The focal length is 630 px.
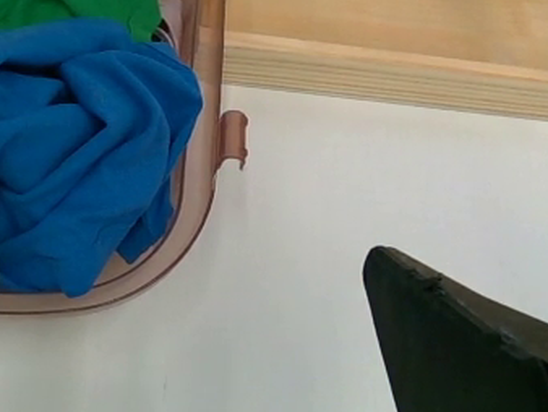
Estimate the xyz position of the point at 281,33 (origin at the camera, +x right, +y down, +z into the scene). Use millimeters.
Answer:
(6, -164, 596)

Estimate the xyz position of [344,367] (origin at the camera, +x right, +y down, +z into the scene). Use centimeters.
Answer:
(4.9, 11.4, 46.4)

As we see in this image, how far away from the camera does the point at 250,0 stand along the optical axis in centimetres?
60.7

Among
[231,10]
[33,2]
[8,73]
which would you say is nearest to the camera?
[8,73]

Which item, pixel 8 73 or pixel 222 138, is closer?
pixel 8 73

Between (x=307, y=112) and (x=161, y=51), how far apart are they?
19.0 cm

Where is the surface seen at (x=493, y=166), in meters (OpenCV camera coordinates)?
(0.193, -0.036, 0.588)

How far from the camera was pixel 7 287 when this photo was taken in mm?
334

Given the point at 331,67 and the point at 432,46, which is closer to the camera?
the point at 331,67

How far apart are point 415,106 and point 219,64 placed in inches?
9.35

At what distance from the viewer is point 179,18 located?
1.608 feet

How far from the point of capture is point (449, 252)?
1.748 feet

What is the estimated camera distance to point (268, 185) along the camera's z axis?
519 mm

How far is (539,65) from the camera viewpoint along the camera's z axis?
25.92 inches

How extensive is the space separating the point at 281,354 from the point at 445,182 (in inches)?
8.61

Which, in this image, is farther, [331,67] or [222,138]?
[331,67]

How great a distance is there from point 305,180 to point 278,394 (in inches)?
6.91

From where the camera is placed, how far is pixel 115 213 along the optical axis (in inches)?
13.65

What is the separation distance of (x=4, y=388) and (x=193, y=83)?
23.2 centimetres

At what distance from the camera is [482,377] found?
97 mm

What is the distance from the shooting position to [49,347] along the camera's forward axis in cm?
41.4

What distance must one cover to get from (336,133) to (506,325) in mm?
469

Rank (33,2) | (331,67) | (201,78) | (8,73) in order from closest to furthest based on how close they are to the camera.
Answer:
(8,73) → (33,2) → (201,78) → (331,67)
